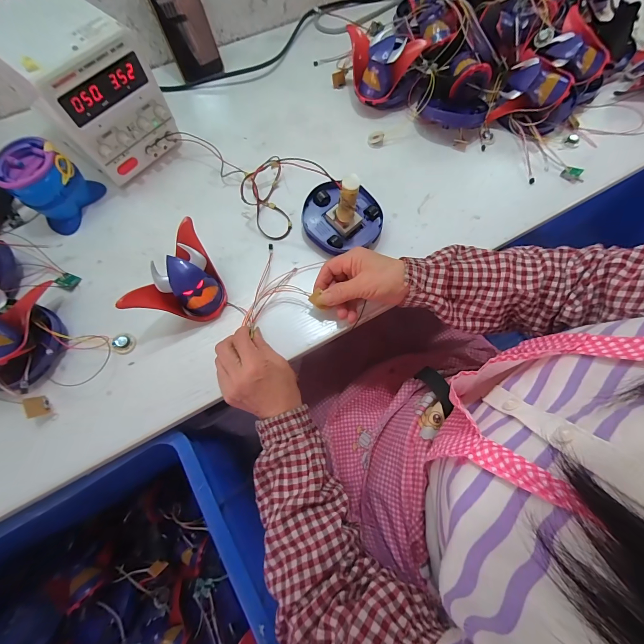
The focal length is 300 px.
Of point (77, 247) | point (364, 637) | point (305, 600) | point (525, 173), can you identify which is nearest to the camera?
point (364, 637)

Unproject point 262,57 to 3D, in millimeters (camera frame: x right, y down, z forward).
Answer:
(-114, -504, 579)

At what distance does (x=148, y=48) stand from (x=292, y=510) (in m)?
0.746

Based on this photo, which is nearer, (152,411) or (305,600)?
(305,600)

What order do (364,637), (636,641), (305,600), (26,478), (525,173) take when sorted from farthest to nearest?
(525,173), (26,478), (305,600), (364,637), (636,641)

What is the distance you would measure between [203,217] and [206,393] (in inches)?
10.04

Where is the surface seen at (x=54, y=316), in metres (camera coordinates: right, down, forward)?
(-0.335, -0.007, 0.381)

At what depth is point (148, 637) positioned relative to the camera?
0.463m

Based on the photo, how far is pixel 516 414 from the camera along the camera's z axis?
0.814 feet

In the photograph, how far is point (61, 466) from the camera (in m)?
0.338

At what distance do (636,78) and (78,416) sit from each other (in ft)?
3.280

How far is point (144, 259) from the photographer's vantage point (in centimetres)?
42.6

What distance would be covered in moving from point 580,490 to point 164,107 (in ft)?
1.960

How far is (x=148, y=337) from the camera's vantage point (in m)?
0.389

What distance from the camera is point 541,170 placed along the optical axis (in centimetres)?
48.3

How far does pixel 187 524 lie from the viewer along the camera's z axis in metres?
0.497

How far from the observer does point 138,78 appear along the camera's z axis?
388 mm

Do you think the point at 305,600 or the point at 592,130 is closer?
the point at 305,600

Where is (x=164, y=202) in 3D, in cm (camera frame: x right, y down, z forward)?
(-23.6, -18.0, 45.6)

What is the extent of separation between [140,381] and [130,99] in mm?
364

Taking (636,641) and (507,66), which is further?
(507,66)

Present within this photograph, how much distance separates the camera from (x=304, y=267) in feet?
1.389

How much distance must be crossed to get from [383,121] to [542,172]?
0.268 m
